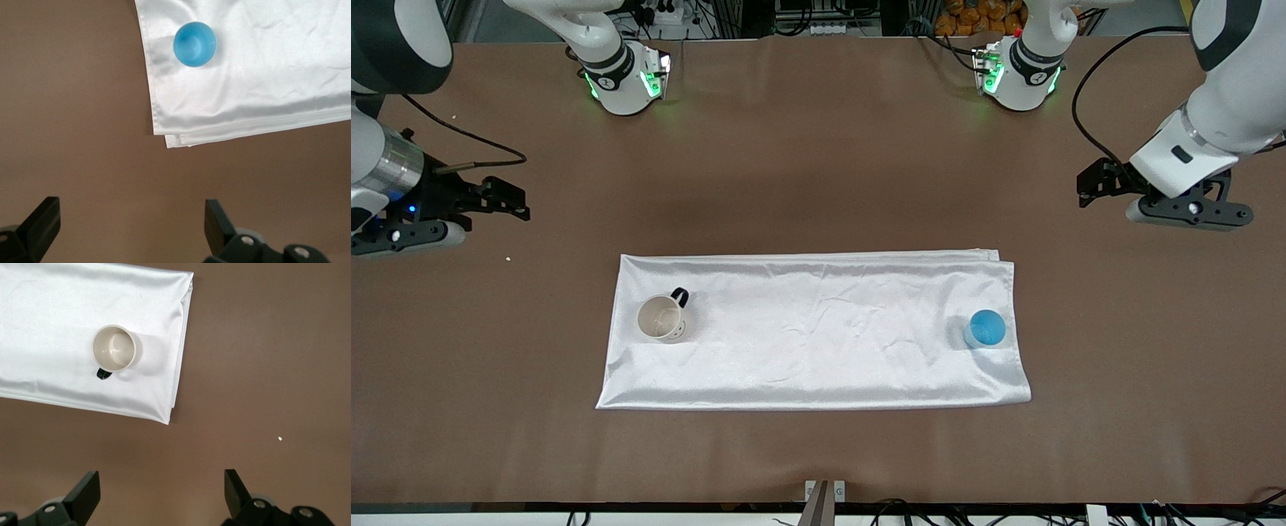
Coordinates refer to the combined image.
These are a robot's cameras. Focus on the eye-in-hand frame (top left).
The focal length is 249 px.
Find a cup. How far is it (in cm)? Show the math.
Location: (195, 44)
Endpoints: (195, 22), (195, 67)
Span in pixels = 67 − 22 = 45 px
Actual span ≈ 7.5 cm
Depth = focal length × actual span / span in pixels = 249 × 7.5 / 45 = 41.5 cm
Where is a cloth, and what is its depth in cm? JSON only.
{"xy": [274, 57], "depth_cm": 50.3}
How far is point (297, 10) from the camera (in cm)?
48.6
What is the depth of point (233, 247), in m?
0.101
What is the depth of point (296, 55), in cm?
50.1
